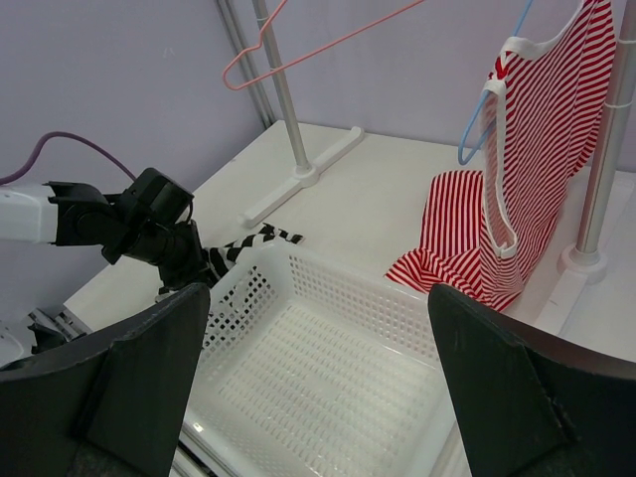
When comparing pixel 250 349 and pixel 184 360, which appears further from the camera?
pixel 250 349

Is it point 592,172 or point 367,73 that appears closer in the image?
point 592,172

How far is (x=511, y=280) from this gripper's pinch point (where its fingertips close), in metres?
0.343

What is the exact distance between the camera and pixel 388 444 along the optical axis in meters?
0.454

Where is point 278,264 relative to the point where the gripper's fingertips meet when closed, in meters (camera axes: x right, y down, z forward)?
(-0.065, 0.014, 0.450)

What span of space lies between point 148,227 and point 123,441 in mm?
430

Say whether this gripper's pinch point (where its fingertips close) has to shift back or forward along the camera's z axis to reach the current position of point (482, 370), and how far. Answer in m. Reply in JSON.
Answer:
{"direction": "back", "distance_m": 0.048}

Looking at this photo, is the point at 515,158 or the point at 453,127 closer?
the point at 515,158

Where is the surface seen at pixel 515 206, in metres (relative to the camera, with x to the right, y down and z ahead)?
(0.216, -0.041, 0.433)

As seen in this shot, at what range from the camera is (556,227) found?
60.7cm

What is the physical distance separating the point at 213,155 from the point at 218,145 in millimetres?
30

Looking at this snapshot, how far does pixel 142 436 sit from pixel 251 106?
1075mm

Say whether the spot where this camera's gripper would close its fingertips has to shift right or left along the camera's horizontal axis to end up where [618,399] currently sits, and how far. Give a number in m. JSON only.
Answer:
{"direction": "right", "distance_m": 0.044}

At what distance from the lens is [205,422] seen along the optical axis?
418mm

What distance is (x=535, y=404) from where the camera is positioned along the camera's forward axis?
0.077 metres

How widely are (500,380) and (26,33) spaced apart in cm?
86.9

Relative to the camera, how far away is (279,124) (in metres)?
1.080

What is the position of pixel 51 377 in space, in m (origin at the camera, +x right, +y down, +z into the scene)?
(-0.046, 0.023, 0.066)

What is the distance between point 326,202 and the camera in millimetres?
794

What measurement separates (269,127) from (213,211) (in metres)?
0.345

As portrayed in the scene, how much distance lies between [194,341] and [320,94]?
0.906 meters

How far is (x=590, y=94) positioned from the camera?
47.0cm

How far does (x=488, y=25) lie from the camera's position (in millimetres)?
623

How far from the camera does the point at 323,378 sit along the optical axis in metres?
0.531

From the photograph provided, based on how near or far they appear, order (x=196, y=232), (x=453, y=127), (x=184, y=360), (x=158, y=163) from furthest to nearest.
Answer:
(x=158, y=163) → (x=453, y=127) → (x=196, y=232) → (x=184, y=360)

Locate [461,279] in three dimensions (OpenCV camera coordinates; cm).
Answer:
(19.7, 5.2, 54.7)

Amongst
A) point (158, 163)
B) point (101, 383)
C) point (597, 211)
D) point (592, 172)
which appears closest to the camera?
point (101, 383)
